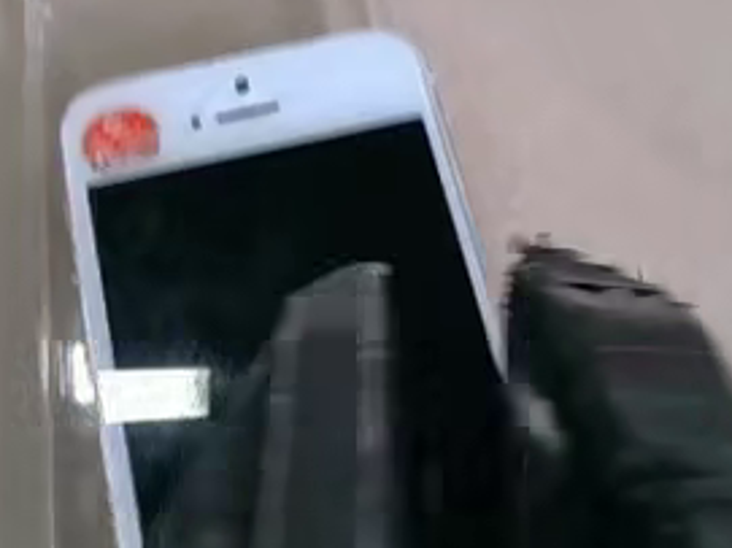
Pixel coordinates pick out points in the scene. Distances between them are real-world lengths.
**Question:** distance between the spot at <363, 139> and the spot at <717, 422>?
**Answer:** 3.7 inches

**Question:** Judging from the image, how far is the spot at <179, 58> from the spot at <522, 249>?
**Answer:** 2.5 inches

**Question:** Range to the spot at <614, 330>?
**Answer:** 3.0 inches

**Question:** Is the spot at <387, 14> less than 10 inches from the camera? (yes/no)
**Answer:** Yes

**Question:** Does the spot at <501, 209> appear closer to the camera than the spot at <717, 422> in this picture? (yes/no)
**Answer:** No

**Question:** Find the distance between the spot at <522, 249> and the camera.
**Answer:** 6.4 inches

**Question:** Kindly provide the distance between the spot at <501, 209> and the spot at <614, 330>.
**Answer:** 3.6 inches

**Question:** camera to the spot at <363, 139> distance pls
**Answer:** 6.1 inches

